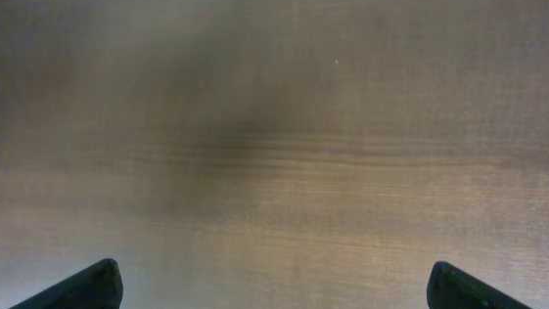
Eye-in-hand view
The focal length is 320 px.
Which is the far one, pixel (132, 104) or pixel (343, 130)? -> Probably pixel (132, 104).
Say the depth of pixel (168, 44). Roughly is fine. -> It's 42 cm away.
Which is nearest the camera out of pixel (528, 283) and pixel (48, 296)? -> Looks like pixel (48, 296).
Which is further into the scene, pixel (461, 79) or pixel (113, 134)? -> Pixel (113, 134) is farther.
Estimate how far pixel (48, 296) lies from pixel (168, 44) in the physical scene. Roughly is fine. -> ~40 cm
Estimate how far pixel (528, 283) lies from pixel (343, 130) in the physical scene. Roughly is fine. -> Straight line: 19 cm.
